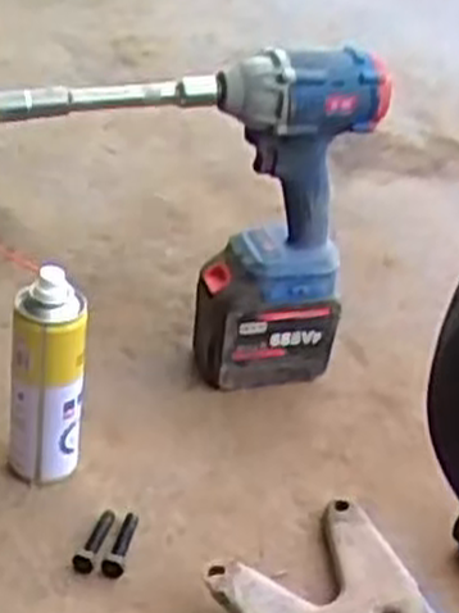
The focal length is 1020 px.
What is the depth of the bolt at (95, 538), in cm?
72.4
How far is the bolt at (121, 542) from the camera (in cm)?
72.1
